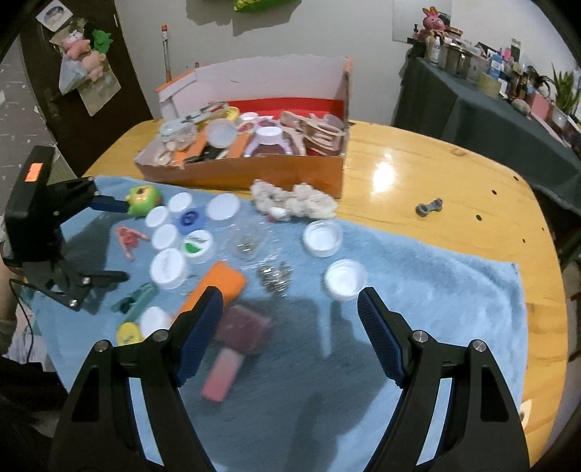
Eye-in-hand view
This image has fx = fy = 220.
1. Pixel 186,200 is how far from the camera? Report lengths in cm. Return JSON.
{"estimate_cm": 23.2}
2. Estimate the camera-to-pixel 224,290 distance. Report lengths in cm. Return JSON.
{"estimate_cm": 16.4}
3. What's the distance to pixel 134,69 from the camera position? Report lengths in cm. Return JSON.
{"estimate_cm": 106.6}
